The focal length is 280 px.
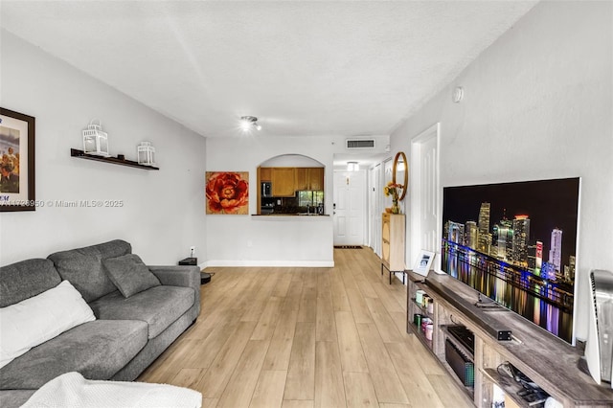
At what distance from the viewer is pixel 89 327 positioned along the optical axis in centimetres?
196

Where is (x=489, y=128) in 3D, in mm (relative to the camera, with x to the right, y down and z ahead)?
(1398, -573, 2160)

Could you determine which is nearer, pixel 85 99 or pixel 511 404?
pixel 511 404

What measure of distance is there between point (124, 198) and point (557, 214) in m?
3.83

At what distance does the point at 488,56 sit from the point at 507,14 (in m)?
0.42

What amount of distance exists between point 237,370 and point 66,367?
111 centimetres

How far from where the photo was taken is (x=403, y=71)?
8.62ft

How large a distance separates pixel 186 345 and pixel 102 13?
265cm

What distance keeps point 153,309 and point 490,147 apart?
2.95m

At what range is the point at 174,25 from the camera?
1.93m

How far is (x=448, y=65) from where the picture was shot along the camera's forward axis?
2.50m

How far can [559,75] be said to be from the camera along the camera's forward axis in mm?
1552

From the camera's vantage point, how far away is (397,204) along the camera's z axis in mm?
4586

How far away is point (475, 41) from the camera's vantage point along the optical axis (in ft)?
6.97

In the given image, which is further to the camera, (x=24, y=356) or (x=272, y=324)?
(x=272, y=324)

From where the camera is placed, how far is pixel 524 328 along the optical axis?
1600mm

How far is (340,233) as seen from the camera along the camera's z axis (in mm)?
7941

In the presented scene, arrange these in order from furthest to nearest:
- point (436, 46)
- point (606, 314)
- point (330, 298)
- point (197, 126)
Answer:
1. point (197, 126)
2. point (330, 298)
3. point (436, 46)
4. point (606, 314)

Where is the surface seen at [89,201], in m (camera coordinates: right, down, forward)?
(-2.13, -0.02, 2.78)

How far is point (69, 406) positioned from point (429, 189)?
3535 mm

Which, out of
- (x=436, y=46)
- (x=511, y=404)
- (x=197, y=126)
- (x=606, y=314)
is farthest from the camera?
(x=197, y=126)

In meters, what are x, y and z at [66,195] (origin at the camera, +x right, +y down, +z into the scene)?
(-2.14, -0.07, 2.53)

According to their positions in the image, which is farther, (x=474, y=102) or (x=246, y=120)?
(x=246, y=120)
